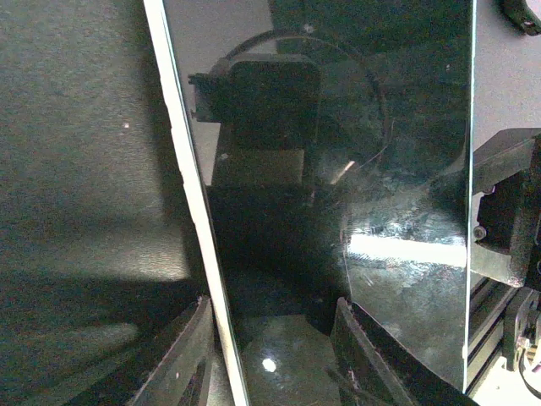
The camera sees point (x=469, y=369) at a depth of 252 millimeters.
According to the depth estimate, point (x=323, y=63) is 91 millimeters from the camera.
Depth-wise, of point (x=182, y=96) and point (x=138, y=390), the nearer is point (x=138, y=390).
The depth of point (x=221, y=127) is 90 millimeters.
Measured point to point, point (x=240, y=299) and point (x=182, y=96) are 60 millimeters apart.
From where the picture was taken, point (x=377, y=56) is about 95 millimeters away.
